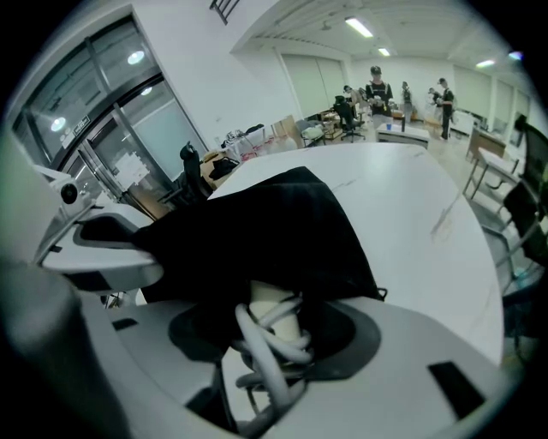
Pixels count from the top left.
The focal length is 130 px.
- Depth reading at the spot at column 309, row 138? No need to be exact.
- about 253 cm
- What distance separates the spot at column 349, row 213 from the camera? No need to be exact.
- about 20 cm
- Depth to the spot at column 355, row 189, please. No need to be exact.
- about 23 cm
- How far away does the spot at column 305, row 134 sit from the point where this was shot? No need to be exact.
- about 251 cm
